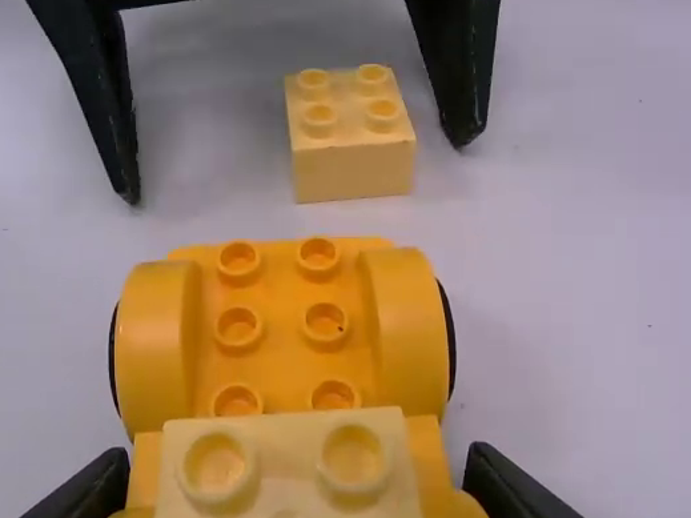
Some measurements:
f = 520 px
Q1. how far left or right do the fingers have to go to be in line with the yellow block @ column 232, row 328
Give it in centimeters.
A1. left 1.3 cm

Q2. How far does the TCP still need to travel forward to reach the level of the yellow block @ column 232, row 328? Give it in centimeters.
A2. ~1.3 cm

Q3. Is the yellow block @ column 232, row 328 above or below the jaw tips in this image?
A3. above

